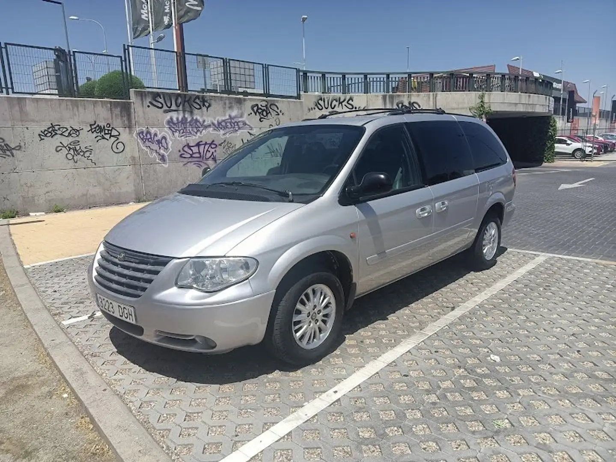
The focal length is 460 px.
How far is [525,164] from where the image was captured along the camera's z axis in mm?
28500

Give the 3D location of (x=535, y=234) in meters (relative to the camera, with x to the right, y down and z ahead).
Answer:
(3.91, 0.06, 7.95)

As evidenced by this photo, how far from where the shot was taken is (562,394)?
10.0 ft

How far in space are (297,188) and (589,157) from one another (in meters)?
34.8

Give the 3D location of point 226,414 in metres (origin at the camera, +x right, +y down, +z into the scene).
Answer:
(-0.52, 1.16, 2.93)

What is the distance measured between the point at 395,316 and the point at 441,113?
2.47m

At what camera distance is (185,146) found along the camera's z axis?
43.1 ft

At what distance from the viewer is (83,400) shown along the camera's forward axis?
3102 mm

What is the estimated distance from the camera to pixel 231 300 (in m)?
2.97

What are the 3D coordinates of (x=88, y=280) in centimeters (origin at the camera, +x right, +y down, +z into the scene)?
(-178, 40, 375)

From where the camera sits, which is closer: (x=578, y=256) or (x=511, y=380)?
(x=511, y=380)

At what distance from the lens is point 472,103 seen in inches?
832

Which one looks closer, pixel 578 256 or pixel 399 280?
pixel 399 280

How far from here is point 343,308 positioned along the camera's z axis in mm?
3781

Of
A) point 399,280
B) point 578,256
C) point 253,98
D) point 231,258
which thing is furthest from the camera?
point 253,98

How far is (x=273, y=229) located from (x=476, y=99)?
810 inches

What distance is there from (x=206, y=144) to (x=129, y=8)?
11012 millimetres

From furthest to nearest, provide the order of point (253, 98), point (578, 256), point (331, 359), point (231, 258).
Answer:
point (253, 98), point (578, 256), point (331, 359), point (231, 258)

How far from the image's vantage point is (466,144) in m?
5.43

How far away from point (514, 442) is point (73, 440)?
8.55ft

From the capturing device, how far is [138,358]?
371 centimetres

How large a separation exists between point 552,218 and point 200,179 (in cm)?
773

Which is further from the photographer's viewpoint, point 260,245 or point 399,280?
point 399,280
